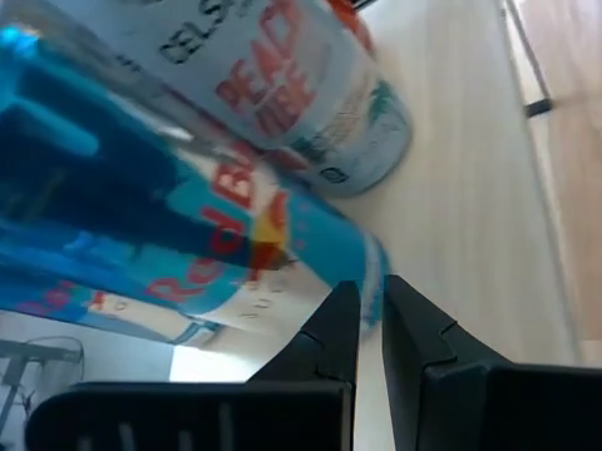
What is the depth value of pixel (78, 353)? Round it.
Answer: Approximately 104 inches.
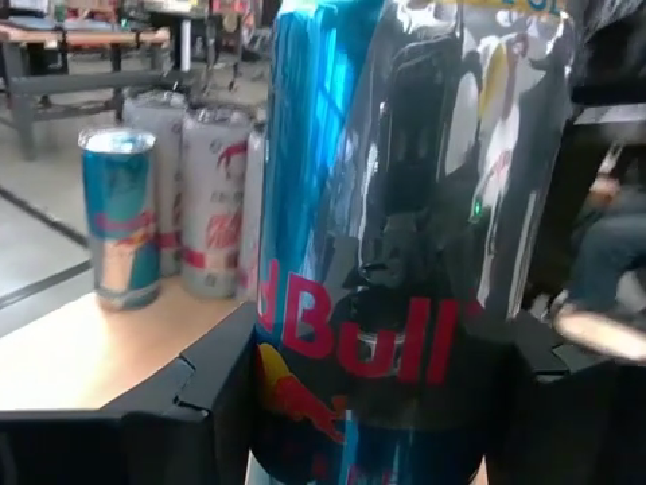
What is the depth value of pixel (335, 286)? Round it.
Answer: Approximately 3 inches.
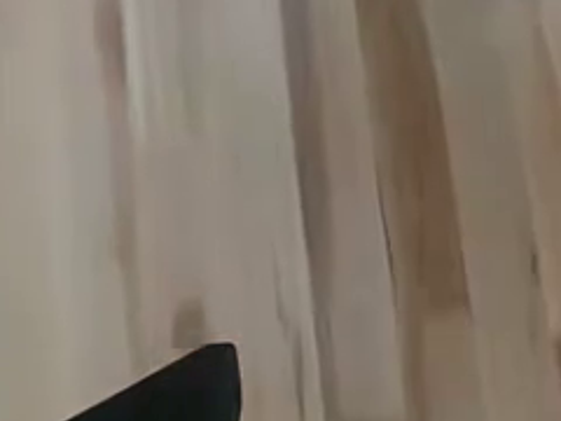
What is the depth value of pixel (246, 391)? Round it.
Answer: Approximately 16 inches.
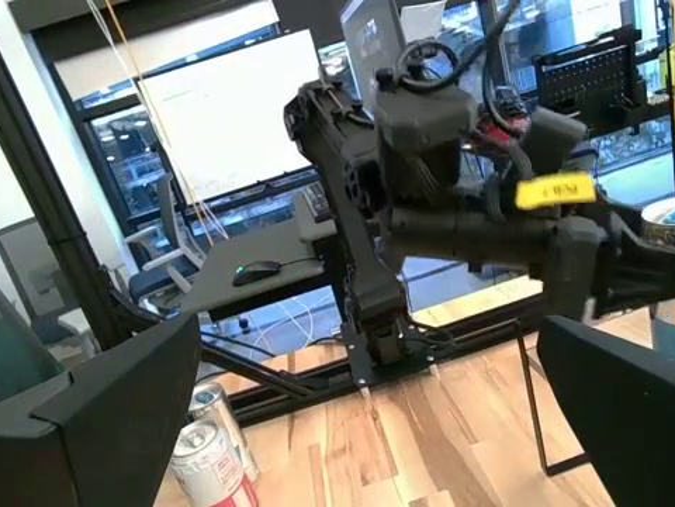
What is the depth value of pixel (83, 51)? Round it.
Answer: Approximately 127 inches.
